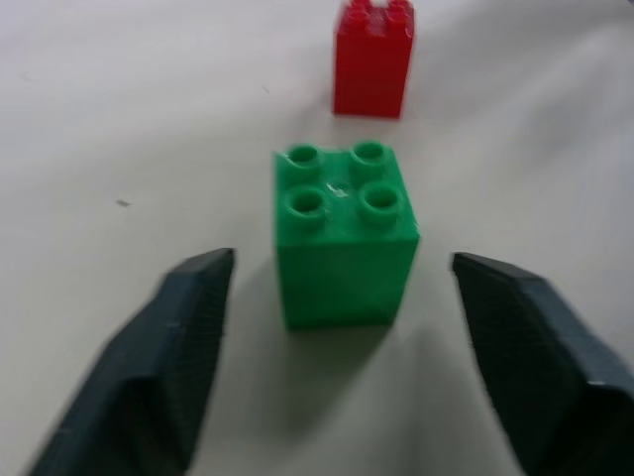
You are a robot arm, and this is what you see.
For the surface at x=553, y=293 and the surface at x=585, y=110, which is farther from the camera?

the surface at x=585, y=110

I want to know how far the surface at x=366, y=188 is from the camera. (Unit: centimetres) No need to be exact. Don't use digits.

nine centimetres

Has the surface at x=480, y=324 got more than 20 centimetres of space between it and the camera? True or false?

false

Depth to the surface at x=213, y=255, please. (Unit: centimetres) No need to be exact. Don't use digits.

ten centimetres

